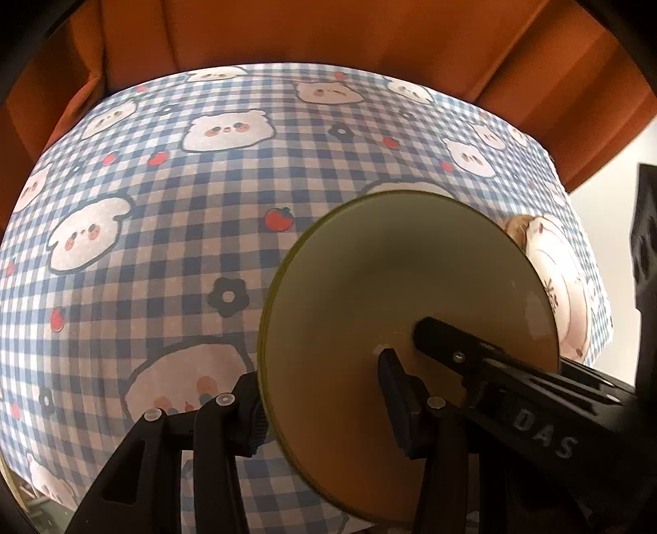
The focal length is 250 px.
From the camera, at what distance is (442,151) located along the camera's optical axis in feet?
0.944

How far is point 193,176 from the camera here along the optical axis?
188 millimetres

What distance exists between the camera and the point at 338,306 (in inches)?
4.35

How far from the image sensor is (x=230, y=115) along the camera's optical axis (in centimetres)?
22.7

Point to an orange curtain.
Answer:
(288,29)

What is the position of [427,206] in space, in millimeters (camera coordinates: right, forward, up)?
(43, 102, 36)

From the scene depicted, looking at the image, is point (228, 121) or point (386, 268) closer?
point (386, 268)

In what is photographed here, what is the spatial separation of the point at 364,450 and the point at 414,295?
0.263 feet

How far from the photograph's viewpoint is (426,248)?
11.6cm

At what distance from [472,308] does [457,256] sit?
0.030 metres

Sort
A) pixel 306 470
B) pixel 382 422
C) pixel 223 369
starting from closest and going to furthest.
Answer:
1. pixel 306 470
2. pixel 382 422
3. pixel 223 369

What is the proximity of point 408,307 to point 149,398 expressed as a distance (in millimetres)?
175

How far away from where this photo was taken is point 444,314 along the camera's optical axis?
0.414ft

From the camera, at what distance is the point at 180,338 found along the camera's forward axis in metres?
0.145

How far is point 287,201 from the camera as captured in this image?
7.85 inches

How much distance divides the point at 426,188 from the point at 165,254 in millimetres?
258

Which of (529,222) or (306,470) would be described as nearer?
(306,470)

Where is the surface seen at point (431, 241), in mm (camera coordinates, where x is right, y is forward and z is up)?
(48, 113, 22)
